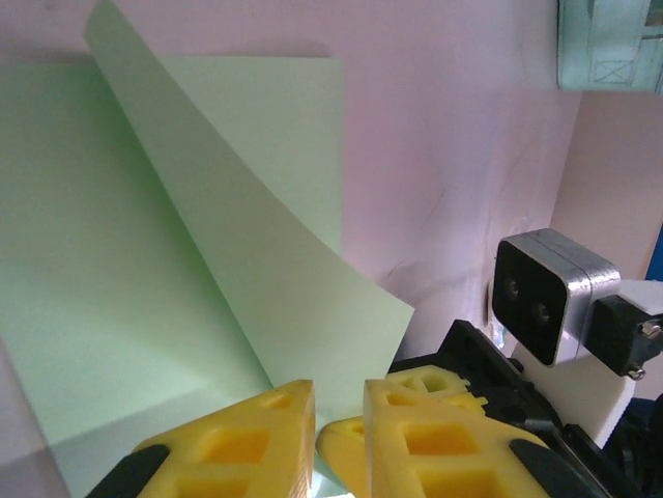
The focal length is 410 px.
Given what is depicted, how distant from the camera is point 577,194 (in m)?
0.599

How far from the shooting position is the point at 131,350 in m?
0.093

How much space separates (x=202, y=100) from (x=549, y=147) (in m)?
0.439

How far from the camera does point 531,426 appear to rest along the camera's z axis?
154mm

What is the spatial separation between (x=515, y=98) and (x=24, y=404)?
317 mm

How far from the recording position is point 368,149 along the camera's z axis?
153 millimetres

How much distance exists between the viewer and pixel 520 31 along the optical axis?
26.4 centimetres

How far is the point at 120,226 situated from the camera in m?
0.084

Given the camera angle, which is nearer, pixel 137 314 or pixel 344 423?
pixel 137 314

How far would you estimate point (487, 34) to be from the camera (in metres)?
0.219

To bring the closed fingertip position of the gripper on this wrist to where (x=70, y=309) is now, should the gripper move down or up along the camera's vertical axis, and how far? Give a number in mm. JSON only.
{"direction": "up", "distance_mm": 23}

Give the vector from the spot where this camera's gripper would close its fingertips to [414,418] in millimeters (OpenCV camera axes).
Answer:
(13, -5, -22)

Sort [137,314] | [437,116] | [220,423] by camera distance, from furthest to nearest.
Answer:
1. [437,116]
2. [137,314]
3. [220,423]

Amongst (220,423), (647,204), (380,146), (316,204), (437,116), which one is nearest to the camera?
(220,423)

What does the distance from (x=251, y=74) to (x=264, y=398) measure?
0.252 feet

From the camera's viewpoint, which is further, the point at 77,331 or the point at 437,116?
the point at 437,116

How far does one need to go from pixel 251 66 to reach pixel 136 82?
0.036m

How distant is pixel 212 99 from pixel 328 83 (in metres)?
0.044

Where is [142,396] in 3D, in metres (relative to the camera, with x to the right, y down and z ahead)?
(-0.046, 0.036, 0.098)

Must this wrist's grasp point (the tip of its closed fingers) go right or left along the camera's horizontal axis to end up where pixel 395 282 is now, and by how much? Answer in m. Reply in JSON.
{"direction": "right", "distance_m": 0.029}

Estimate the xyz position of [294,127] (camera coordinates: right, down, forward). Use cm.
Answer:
(-1.1, -3.5, 11.8)

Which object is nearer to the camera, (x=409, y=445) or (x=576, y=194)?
(x=409, y=445)

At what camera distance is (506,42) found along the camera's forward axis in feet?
0.807

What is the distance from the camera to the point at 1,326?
0.234 feet

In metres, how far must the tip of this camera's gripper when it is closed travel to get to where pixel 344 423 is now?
0.067

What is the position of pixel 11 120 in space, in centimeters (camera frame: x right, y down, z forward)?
(-5.2, -2.1, 6.6)
